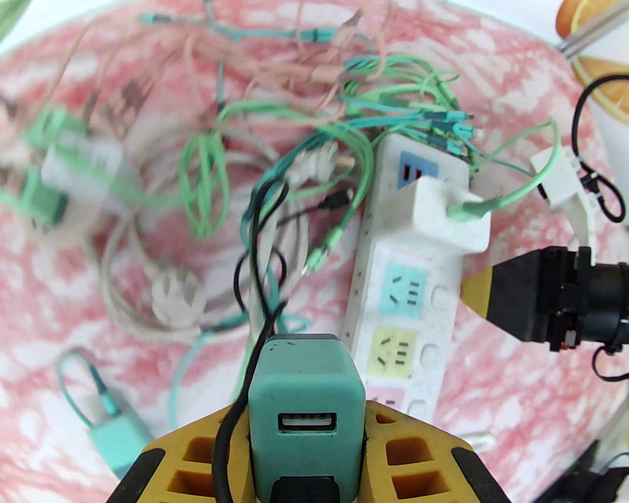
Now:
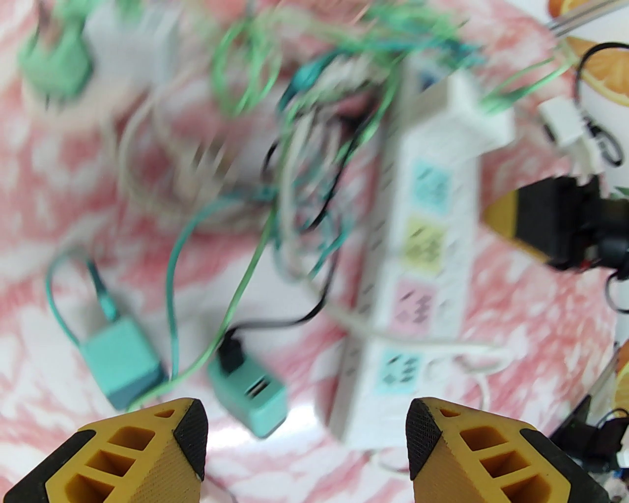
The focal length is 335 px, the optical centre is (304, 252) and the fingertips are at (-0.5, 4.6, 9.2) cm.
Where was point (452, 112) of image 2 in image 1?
[417, 229]
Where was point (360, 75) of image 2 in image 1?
[326, 171]
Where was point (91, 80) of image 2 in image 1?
[66, 208]
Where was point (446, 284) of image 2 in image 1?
[418, 382]
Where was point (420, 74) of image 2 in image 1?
[400, 158]
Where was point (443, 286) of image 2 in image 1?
[414, 386]
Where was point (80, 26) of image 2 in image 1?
[38, 174]
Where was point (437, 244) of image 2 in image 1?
[408, 347]
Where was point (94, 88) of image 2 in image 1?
[70, 214]
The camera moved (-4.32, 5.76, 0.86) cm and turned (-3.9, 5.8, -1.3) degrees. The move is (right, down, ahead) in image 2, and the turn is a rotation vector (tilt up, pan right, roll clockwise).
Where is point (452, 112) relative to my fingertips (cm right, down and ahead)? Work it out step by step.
Same point in image 1: (417, 229)
Lens distortion: too large to triangulate
Depth by eye ~ 16.1 cm
Right of the camera ~ 8.4 cm
Down from the camera ~ -7.9 cm
From the fingertips = (right, down, depth) - fingertips = (8.4, -7.9, 16.1) - (-0.5, 4.6, 9.2) = (8.9, -12.5, 6.9) cm
Between the fingers? no
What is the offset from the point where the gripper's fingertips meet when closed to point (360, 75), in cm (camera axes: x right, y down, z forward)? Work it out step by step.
Same point in image 1: (326, 171)
Lens distortion: too large to triangulate
Depth by eye ~ 20.7 cm
Right of the camera ~ 4.0 cm
Down from the camera ~ -12.5 cm
From the fingertips = (right, down, depth) - fingertips = (4.0, -12.5, 20.7) - (-0.5, 4.6, 9.2) = (4.5, -17.1, 11.5) cm
Between the fingers? no
